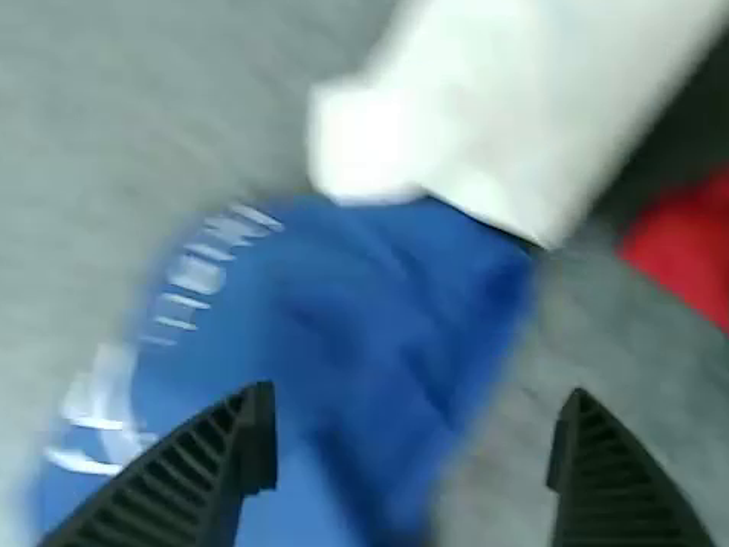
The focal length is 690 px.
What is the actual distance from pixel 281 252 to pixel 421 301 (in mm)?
59

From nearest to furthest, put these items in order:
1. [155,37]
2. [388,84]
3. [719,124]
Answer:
[719,124] → [388,84] → [155,37]

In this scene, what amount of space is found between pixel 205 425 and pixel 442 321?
155 mm

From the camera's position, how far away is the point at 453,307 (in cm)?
26.1

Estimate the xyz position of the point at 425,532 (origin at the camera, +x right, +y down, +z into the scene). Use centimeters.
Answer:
(2.3, 9.8, 26.3)

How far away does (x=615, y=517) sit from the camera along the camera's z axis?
0.096 meters

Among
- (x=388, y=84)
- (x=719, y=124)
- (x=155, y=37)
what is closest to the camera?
(x=719, y=124)

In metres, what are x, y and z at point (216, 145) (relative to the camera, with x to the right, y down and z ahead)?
(-0.064, -0.055, 0.294)

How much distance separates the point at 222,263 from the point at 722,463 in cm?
19.5

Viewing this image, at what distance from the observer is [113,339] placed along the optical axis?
303mm

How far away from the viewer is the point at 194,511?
0.309 ft

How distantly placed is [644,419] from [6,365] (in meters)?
0.275

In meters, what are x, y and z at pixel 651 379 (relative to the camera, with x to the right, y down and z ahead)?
(0.099, 0.037, 0.247)

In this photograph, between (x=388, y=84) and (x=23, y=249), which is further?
(x=23, y=249)

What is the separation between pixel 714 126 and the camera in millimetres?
245

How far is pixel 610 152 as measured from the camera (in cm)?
25.5

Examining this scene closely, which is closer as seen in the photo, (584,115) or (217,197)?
(584,115)

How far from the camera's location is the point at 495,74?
26.8cm

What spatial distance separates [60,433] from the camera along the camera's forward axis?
307 mm

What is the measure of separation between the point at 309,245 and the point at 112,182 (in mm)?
103

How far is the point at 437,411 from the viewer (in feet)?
0.844

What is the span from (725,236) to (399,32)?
0.460 ft

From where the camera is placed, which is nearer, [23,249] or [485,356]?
[485,356]
